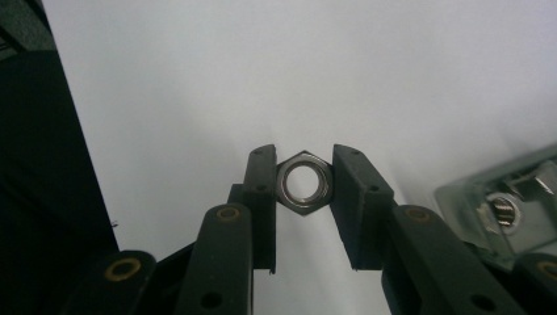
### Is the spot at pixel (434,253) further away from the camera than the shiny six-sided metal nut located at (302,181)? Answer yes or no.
no

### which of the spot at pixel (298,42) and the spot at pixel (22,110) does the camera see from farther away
the spot at pixel (22,110)

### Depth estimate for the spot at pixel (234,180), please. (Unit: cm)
15.5 cm

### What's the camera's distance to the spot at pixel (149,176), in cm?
15.6 cm

